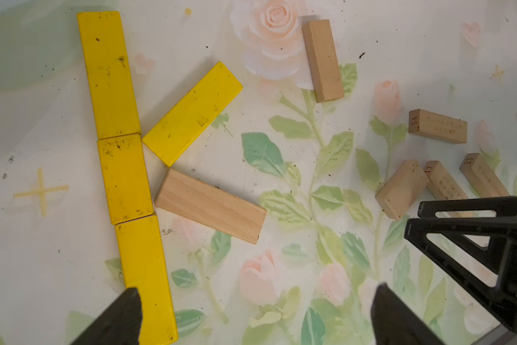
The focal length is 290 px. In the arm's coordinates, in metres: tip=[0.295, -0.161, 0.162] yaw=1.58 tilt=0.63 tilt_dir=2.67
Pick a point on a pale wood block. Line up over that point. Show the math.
Pale wood block: pixel (194, 199)
Where the gripper would land: (203, 225)
Error right in the picture ≈ -0.008 m
Error up in the picture ≈ 0.019 m
Picture right, in the arm's axes = (cos(yaw), sin(yaw)) = (cos(1.58), sin(1.58)) = (-0.009, 1.000)
Picture up, in the arm's axes = (-sin(yaw), cos(yaw)) = (-1.000, -0.009)
Move = error right × picture right + error up × picture up = -0.008 × (-0.009, 1.000) + 0.019 × (-1.000, -0.009) = (-0.019, -0.008) m
Goal = tip + move = (0.295, -0.161) + (-0.019, -0.008) = (0.276, -0.169) m
Distance to move = √((-0.019)² + (-0.008)²) = 0.021 m
Lined up before the move (within 0.02 m)? 0.021 ≥ 0.02, so no
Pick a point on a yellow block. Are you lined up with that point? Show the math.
Yellow block: pixel (202, 104)
Where the gripper would land: (203, 225)
Error right in the picture ≈ -0.002 m
Error up in the picture ≈ 0.092 m
Picture right, in the arm's axes = (cos(yaw), sin(yaw)) = (cos(1.58), sin(1.58)) = (-0.009, 1.000)
Picture up, in the arm's axes = (-sin(yaw), cos(yaw)) = (-1.000, -0.009)
Move = error right × picture right + error up × picture up = -0.002 × (-0.009, 1.000) + 0.092 × (-1.000, -0.009) = (-0.092, -0.003) m
Goal = tip + move = (0.295, -0.161) + (-0.092, -0.003) = (0.203, -0.164) m
Distance to move = √((-0.092)² + (-0.003)²) = 0.092 m
Lined up (within 0.02 m)? 0.092 ≥ 0.02, so no
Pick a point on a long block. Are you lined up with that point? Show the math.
Long block: pixel (103, 49)
Where the gripper would land: (203, 225)
Error right in the picture ≈ -0.076 m
Error up in the picture ≈ 0.126 m
Picture right, in the arm's axes = (cos(yaw), sin(yaw)) = (cos(1.58), sin(1.58)) = (-0.009, 1.000)
Picture up, in the arm's axes = (-sin(yaw), cos(yaw)) = (-1.000, -0.009)
Move = error right × picture right + error up × picture up = -0.076 × (-0.009, 1.000) + 0.126 × (-1.000, -0.009) = (-0.125, -0.077) m
Goal = tip + move = (0.295, -0.161) + (-0.125, -0.077) = (0.170, -0.238) m
Distance to move = √((-0.125)² + (-0.077)²) = 0.147 m
Lined up (within 0.02 m)? 0.147 ≥ 0.02, so no
